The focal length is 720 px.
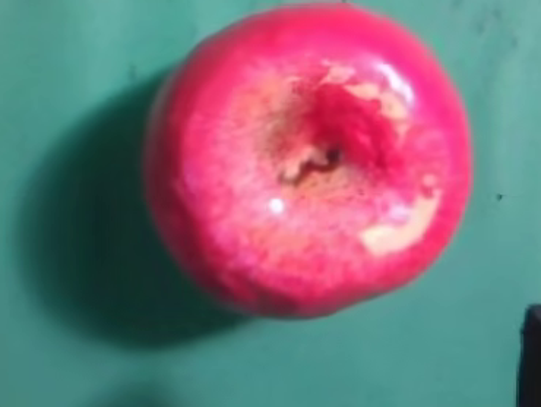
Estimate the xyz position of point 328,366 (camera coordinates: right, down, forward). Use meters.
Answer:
(0.018, 0.051, 0.231)

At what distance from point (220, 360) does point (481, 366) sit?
0.083 meters

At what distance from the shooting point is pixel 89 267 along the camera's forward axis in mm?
217

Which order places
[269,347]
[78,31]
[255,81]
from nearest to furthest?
1. [255,81]
2. [78,31]
3. [269,347]

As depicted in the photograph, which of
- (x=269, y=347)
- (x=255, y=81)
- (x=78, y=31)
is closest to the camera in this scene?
(x=255, y=81)

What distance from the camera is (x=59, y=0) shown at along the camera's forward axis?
20.6cm

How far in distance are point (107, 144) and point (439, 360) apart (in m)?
0.124

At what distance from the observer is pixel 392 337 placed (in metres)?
0.233

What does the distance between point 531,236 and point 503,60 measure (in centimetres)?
5.6

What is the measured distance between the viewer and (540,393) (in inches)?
4.53

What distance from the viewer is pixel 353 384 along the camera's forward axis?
9.18 inches

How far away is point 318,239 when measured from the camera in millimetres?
154

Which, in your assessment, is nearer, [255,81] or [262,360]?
[255,81]

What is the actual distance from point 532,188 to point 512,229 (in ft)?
0.047

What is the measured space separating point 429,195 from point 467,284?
8.5cm

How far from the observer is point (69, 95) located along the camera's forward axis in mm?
210

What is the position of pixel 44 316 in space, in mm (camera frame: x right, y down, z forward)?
(-68, 34, 218)

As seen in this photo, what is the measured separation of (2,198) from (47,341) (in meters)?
0.045

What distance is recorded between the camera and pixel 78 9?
0.207 metres

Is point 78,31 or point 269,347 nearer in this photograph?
point 78,31

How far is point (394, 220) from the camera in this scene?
0.157 meters

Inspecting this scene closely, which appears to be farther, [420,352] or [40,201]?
[420,352]

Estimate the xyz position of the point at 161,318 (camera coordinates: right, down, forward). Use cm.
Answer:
(-3.3, 3.5, 22.2)
